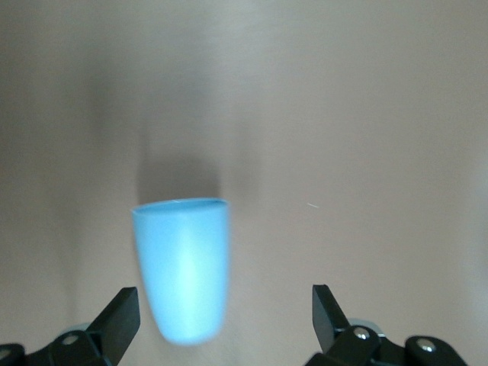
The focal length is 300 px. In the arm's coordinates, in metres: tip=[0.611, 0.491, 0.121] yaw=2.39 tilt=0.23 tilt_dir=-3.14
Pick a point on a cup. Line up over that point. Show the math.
Cup: pixel (183, 267)
Spot straight below the gripper: (218, 269)
Gap right in the image: about -0.025 m
Gap up in the image: about 0.004 m
Image right, in the arm's axes = (cos(yaw), sin(yaw)) = (cos(2.39), sin(2.39)) = (-0.731, 0.683)
Image up, in the arm's axes = (-sin(yaw), cos(yaw)) = (-0.683, -0.731)
Move = gap right * image right + gap up * image up = -0.025 * (-0.731, 0.683) + 0.004 * (-0.683, -0.731) = (0.016, -0.020) m
Goal = tip + move = (0.611, 0.491) + (0.016, -0.020) = (0.627, 0.471) m
Distance to move = sqrt(0.016^2 + (-0.020)^2) = 0.026 m
Lined up to begin with (within 0.02 m)? 0.026 >= 0.02, so no
